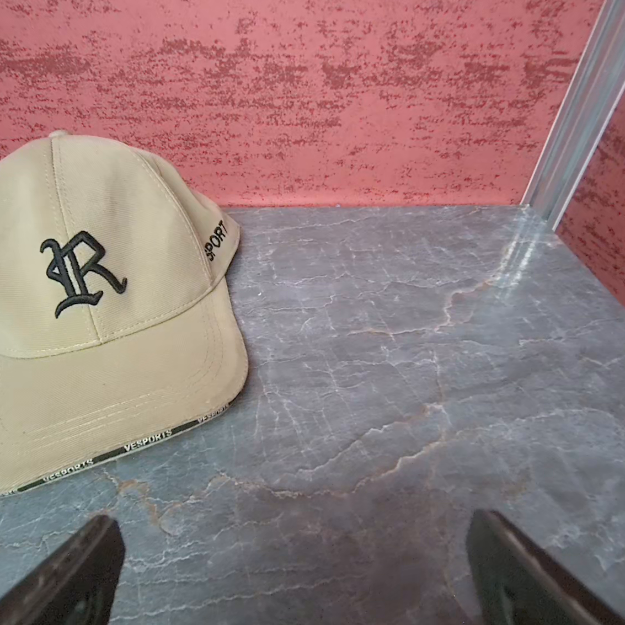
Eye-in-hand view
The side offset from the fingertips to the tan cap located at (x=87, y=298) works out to 12.1 cm to the left.
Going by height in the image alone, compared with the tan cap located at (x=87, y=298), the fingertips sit lower.
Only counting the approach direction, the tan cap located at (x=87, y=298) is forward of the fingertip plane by 13.9 cm.
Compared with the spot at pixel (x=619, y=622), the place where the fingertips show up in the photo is higher.
